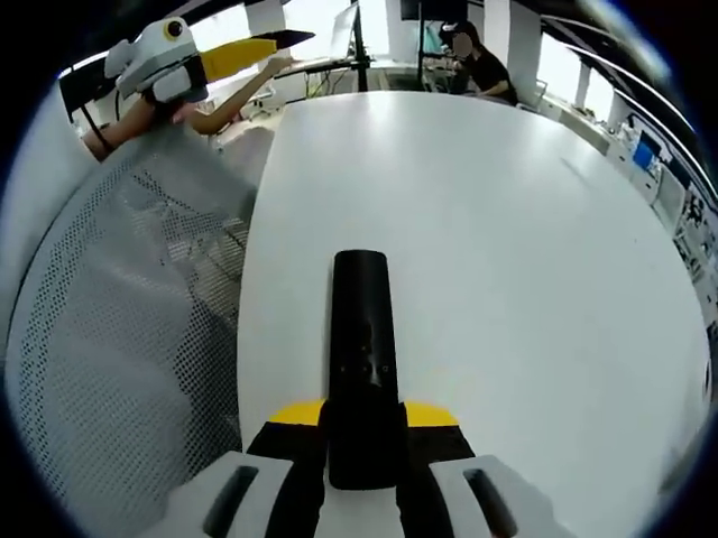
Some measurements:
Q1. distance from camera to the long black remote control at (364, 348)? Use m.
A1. 0.114

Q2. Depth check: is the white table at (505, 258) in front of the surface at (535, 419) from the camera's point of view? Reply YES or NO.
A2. NO.

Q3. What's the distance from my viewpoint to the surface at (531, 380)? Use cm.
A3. 11.8

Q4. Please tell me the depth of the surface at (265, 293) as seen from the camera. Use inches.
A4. 6.6

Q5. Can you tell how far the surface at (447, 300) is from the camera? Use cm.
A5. 15.4

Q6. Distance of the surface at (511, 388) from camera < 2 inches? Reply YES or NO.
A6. NO.

